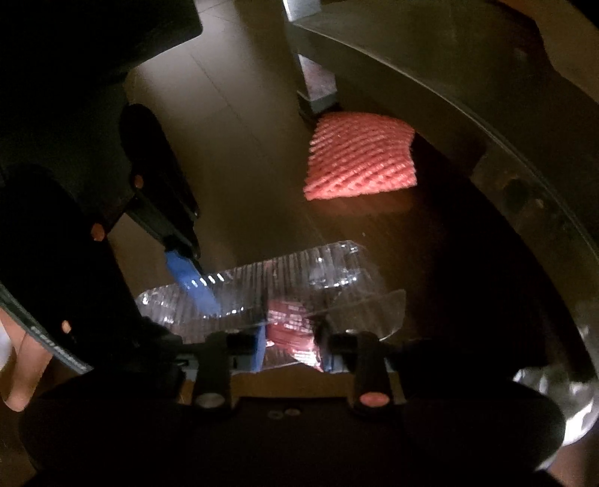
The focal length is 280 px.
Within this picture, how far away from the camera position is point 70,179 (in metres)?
0.07

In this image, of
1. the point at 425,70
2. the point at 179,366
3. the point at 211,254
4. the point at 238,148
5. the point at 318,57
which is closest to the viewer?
the point at 179,366

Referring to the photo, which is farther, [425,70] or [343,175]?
[343,175]

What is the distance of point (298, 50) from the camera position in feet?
0.56

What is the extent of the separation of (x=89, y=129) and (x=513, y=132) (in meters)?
0.16

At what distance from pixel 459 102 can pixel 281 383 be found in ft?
0.57

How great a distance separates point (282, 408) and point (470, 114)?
0.12 meters

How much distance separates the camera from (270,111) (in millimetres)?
268

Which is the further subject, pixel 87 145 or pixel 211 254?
pixel 211 254

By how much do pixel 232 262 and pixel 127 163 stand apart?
112 millimetres

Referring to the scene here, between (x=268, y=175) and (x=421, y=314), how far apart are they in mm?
161

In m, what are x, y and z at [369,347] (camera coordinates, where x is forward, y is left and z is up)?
(0.084, -0.025, -0.030)

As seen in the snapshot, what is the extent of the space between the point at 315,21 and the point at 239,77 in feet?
0.73

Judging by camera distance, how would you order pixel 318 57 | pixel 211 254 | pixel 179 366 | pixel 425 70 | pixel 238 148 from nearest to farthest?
pixel 179 366 < pixel 425 70 < pixel 318 57 < pixel 211 254 < pixel 238 148

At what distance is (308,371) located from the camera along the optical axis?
153 millimetres

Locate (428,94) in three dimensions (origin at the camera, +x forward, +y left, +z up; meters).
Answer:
(0.097, -0.060, 0.070)

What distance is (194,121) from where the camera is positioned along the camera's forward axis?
0.987 ft

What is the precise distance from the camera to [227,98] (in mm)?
305

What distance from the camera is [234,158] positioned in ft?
0.82

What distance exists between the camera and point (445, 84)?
9.1 cm

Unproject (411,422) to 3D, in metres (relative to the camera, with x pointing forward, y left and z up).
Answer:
(0.047, -0.025, -0.035)

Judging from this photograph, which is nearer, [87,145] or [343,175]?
[87,145]

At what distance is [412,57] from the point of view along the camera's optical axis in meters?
0.10
